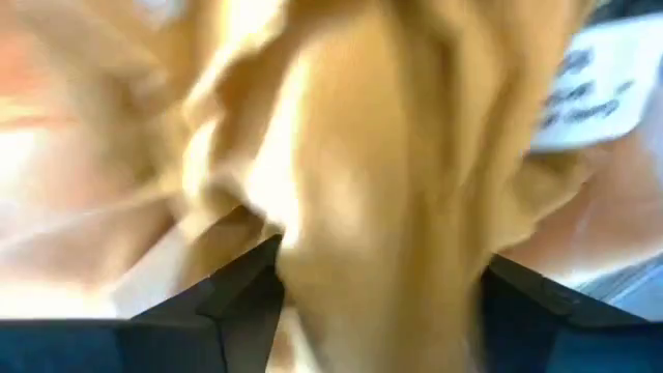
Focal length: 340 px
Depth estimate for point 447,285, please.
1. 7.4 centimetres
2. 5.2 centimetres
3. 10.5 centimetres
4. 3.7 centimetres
1. 7.4 centimetres
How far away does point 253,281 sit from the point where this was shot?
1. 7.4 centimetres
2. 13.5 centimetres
1. 7.4 centimetres
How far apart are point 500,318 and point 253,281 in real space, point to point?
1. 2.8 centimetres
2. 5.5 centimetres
2. 5.5 centimetres
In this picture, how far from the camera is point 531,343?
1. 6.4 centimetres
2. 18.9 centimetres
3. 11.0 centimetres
1. 6.4 centimetres
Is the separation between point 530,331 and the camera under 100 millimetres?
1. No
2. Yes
2. Yes
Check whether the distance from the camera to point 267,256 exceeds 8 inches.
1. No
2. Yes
1. No
